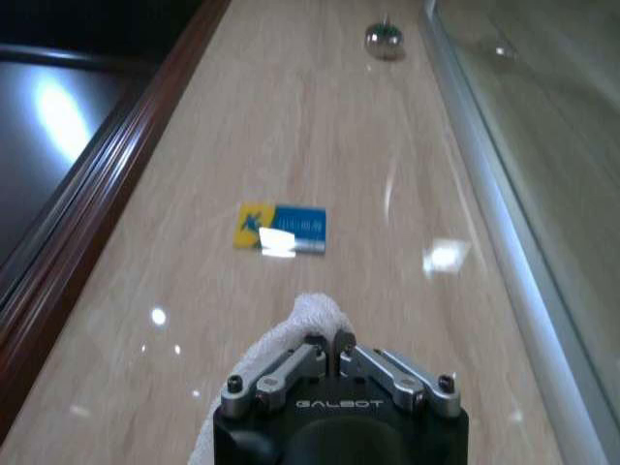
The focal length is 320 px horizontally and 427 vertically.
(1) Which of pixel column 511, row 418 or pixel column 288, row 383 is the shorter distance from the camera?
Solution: pixel column 288, row 383
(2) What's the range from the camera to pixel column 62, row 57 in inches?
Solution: 32.6 inches
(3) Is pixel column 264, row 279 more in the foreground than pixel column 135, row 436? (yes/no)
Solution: no
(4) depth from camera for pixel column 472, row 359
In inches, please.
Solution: 12.8 inches
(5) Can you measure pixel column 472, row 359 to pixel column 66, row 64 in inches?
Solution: 41.4 inches
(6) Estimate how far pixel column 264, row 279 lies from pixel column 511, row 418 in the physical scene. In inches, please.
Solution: 10.8 inches
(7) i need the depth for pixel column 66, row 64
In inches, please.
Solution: 32.1 inches
